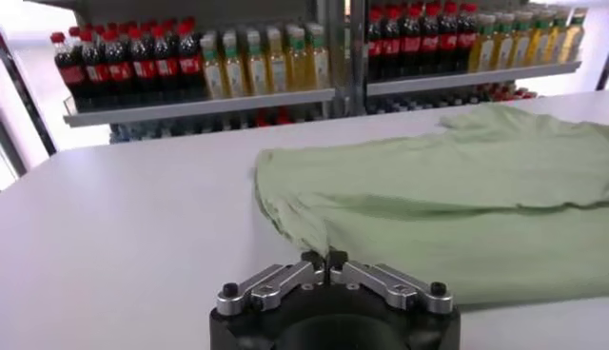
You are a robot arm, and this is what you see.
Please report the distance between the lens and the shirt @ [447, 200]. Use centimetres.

35.2

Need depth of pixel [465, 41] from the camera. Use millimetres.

1114

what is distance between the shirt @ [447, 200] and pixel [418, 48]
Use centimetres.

93.0

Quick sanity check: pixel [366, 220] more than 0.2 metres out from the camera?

yes

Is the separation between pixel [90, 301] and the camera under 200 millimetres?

no

